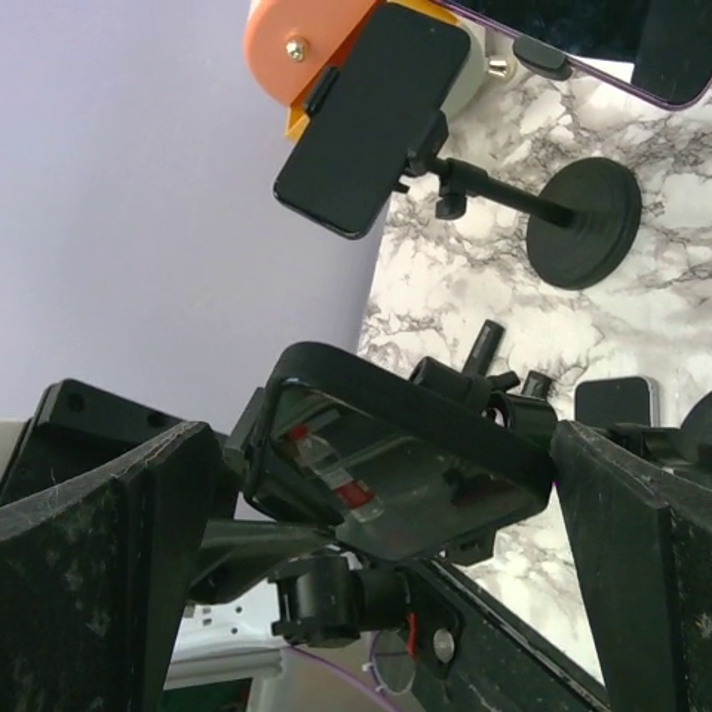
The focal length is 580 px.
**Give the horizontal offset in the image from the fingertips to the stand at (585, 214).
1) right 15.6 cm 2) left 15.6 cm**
1

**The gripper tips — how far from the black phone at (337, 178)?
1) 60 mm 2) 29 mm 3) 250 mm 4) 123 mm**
3

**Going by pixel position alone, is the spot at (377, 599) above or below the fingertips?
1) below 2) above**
1

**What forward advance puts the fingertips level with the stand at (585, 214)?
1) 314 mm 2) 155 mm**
1

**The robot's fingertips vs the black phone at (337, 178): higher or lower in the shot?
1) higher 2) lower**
2

